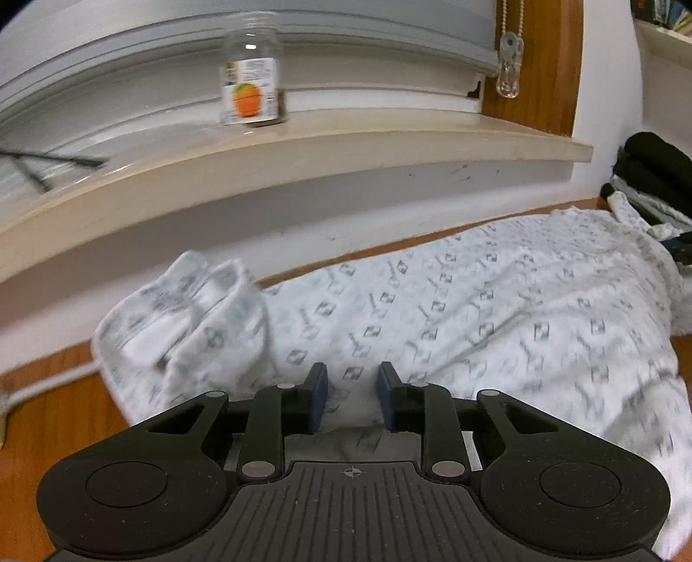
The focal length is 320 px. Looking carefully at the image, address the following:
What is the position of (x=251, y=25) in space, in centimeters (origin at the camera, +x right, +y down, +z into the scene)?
(-6.8, -18.2, 15.3)

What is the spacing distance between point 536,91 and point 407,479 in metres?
0.430

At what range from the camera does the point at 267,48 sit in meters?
0.166

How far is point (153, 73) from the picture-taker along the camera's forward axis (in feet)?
0.573

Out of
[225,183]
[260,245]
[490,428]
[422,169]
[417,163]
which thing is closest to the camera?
[490,428]

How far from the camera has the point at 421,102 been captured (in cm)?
32.6

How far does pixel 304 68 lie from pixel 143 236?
0.669ft

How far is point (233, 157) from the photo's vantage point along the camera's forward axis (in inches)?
5.75

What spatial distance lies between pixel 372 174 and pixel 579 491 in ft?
0.800

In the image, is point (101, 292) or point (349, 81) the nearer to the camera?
point (101, 292)

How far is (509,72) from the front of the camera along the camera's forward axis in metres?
0.294

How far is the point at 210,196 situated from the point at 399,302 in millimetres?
128

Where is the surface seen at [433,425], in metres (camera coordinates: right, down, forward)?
(0.021, 0.033, 0.077)

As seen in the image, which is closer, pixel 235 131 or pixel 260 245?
pixel 235 131

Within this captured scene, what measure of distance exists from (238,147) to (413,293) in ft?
0.456

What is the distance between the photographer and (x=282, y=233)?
0.234m

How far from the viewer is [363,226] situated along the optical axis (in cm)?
26.9

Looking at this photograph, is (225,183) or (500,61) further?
(500,61)

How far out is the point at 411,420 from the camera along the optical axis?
0.093 metres

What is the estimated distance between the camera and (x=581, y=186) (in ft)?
1.462

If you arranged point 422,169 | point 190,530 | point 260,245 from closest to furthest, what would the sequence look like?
point 190,530
point 260,245
point 422,169

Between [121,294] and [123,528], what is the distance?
0.199 meters

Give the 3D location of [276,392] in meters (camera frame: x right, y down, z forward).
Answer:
(-0.023, 0.030, 0.096)
